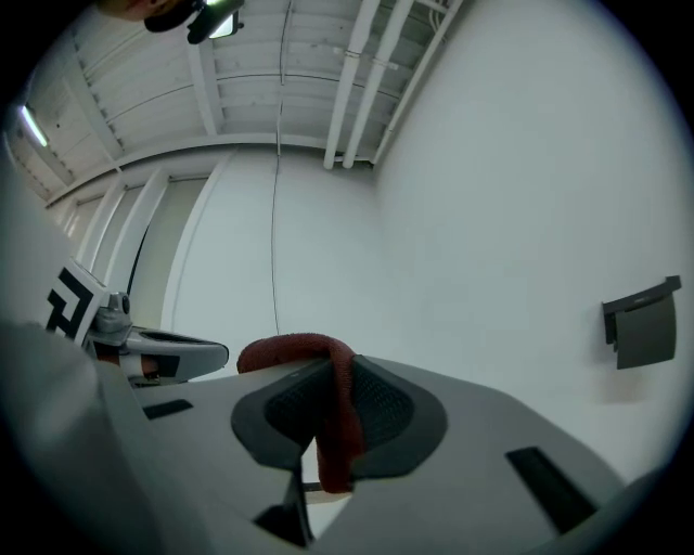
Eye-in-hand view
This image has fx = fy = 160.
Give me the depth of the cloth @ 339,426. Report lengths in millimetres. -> 90 millimeters
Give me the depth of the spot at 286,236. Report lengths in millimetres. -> 1107 millimeters
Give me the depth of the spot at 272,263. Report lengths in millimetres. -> 1021 millimeters
